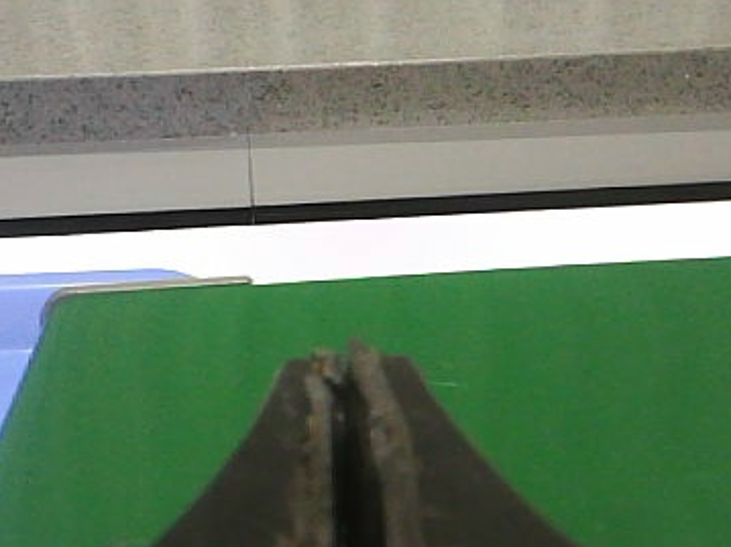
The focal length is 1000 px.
What's the distance to the spot at pixel (481,141) from the camera position? Tell me briefly.

Depth: 57.0cm.

What's the distance to the spot at pixel (442,64) from the camera position? Tell me briefly.

Depth: 53.6cm.

What's the distance to the spot at pixel (267,186) from the camera position? Tell me briefly.

Depth: 57.8cm.

What's the distance to the spot at pixel (422,460) from the camera position? Tell me briefly.

Depth: 9.2cm.

What's the distance to the spot at pixel (314,86) from the camera position? Tell me briefly.

Depth: 53.8cm.

What's the distance to the spot at pixel (501,200) from the camera position? Tell me briefly.

Depth: 59.1cm.

